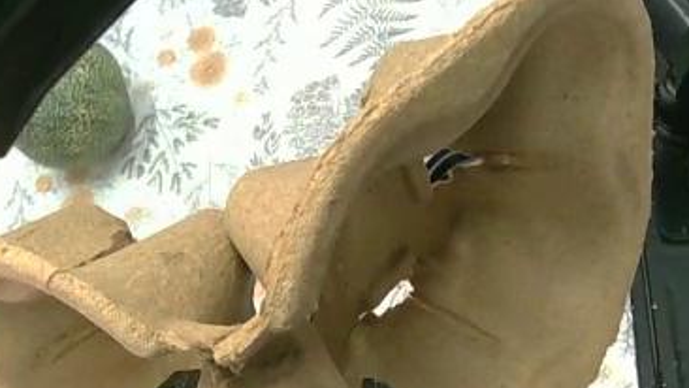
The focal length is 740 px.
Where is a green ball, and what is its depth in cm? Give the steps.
Location: (81, 123)
Opposite edges: (38, 163), (124, 78)
Span in the image = √((124 − 38)² + (163 − 78)²) = 121 px
Real span ≈ 10.6 cm
Depth = focal length × real span / span in the image = 740 × 10.6 / 121 = 64.8 cm
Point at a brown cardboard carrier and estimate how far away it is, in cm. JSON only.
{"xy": [565, 204], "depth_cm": 16.4}
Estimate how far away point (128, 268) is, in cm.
13.1
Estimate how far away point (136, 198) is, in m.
0.678
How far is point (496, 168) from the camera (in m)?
0.166
